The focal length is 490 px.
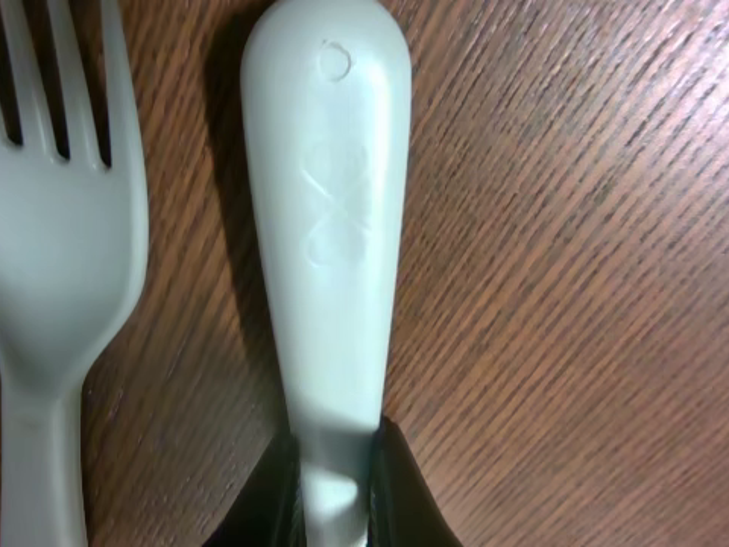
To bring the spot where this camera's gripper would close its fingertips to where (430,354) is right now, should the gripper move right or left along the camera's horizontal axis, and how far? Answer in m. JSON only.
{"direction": "right", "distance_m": 0.020}

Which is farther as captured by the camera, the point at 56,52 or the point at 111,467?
the point at 111,467

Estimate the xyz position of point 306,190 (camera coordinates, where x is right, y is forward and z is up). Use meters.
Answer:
(-0.008, 0.064, 0.011)

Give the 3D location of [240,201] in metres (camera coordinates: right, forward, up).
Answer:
(-0.019, 0.073, 0.011)

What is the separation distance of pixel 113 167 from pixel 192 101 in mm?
14

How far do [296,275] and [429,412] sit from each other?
4.1 cm

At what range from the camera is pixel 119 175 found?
6.5 centimetres

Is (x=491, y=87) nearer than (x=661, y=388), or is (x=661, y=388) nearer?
(x=491, y=87)

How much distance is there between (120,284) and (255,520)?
0.127ft

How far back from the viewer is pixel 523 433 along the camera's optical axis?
0.322ft

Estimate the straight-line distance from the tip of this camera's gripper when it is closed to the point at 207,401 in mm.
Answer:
23

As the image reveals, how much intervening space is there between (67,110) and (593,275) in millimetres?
83

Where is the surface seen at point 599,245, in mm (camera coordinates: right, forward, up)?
(37, 82, 4)

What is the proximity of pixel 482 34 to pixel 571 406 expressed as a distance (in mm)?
68

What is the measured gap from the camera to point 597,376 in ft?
0.306

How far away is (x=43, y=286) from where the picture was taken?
0.227ft

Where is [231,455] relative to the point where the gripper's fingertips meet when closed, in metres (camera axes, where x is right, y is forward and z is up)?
(-0.017, 0.001, -0.001)

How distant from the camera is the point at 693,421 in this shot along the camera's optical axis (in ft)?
0.328

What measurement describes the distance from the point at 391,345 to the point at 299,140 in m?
0.041

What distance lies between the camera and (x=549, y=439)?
3.91 inches

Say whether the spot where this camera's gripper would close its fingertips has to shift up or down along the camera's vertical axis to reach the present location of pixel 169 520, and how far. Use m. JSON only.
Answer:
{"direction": "down", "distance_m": 0.019}

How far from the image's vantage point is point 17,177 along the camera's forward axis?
6.4cm

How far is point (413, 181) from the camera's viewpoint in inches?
2.93

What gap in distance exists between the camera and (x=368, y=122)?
0.061 metres
